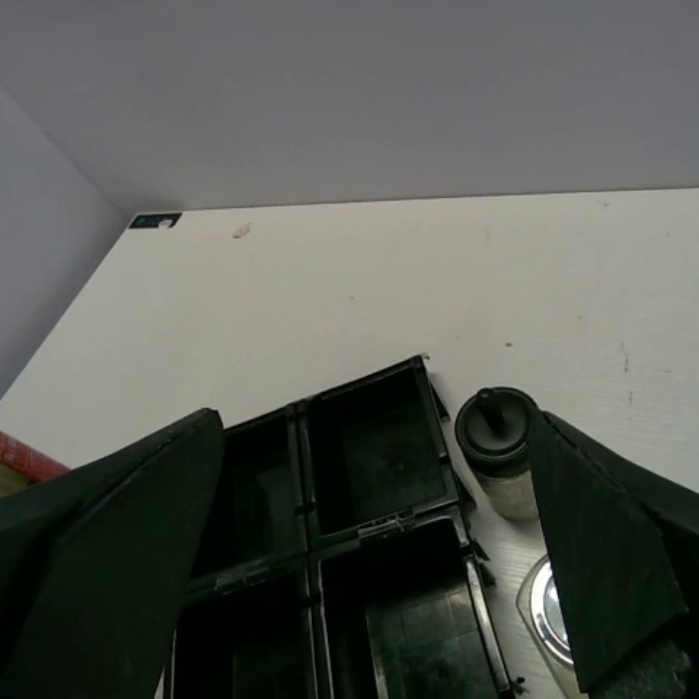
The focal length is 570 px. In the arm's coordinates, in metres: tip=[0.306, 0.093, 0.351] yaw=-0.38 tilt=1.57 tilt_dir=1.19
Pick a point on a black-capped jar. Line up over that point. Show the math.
Black-capped jar: pixel (498, 437)
Spot straight below the gripper: (528, 638)
Error right in the image ~ -0.001 m
Error up in the image ~ 0.123 m
Image right, in the arm's axes = (cos(yaw), sin(yaw)) = (cos(-0.38), sin(-0.38)) = (0.929, -0.371)
Image up, in the arm's axes = (-sin(yaw), cos(yaw)) = (0.371, 0.929)
Move = error right * image right + error up * image up = -0.001 * (0.929, -0.371) + 0.123 * (0.371, 0.929) = (0.045, 0.115) m
Target = tip + move = (0.306, 0.093) + (0.045, 0.115) = (0.351, 0.208) m
Distance to move = sqrt(0.045**2 + 0.115**2) = 0.123 m
Lined up before moving (within 0.02 m)? 0.123 >= 0.02, so no
